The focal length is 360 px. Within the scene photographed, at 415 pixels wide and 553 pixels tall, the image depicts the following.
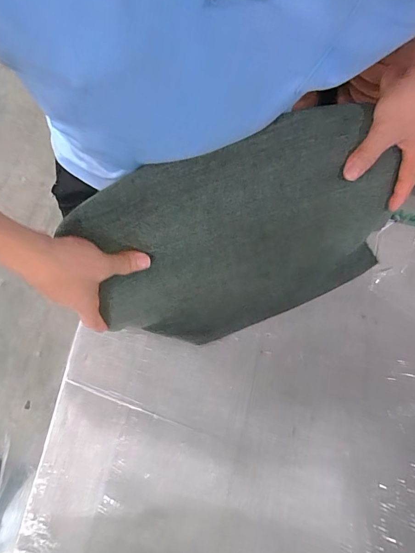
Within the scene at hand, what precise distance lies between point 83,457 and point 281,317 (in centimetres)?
33.5

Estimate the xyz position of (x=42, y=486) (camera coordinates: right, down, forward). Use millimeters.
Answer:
(-227, 289, 496)

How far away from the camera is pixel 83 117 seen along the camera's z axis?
0.294 meters

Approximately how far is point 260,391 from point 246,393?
0.81 inches

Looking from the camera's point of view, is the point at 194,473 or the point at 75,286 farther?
the point at 194,473

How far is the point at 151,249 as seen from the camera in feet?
1.436

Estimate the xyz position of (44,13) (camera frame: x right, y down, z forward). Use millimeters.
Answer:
(-80, -129, 176)

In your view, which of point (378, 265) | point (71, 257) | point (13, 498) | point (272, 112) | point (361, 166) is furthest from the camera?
point (13, 498)

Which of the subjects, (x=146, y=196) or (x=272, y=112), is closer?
(x=272, y=112)

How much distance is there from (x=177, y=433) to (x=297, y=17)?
1.545ft

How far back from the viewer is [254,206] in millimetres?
433

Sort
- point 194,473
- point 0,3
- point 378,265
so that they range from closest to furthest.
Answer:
point 0,3 < point 194,473 < point 378,265

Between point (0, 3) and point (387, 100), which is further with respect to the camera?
point (387, 100)

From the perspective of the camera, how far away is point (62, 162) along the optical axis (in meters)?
0.527

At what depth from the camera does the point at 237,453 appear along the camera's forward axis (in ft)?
1.575

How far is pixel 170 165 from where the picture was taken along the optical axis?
0.389 metres

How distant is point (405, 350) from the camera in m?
0.517

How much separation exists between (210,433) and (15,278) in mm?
1130

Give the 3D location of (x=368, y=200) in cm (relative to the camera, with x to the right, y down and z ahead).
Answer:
(20.8, -9.9, 46.8)

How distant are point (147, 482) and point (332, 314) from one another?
13.55 inches

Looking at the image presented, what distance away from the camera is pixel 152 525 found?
46.3 centimetres

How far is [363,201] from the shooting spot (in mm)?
467

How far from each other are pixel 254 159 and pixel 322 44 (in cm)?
16.9
